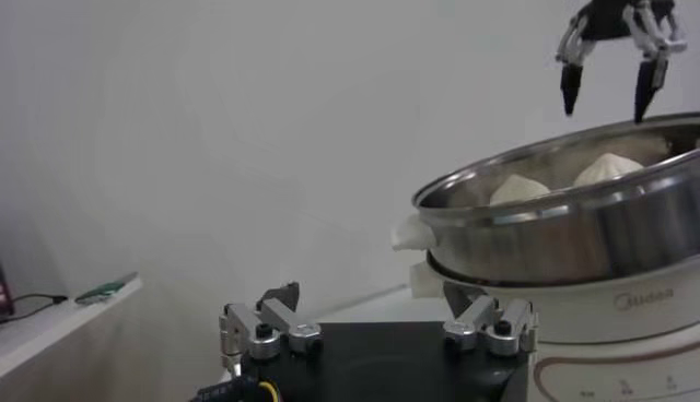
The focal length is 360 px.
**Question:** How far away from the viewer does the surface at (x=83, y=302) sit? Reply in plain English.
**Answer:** Along the camera's viewing axis, the surface at (x=83, y=302) is 0.535 m out.

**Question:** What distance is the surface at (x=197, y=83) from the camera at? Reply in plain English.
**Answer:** The z-distance from the camera to the surface at (x=197, y=83) is 0.674 m.

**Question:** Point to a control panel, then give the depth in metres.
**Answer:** (x=613, y=382), 0.279 m

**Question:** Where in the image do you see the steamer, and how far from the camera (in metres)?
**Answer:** (x=613, y=300), 0.268 m

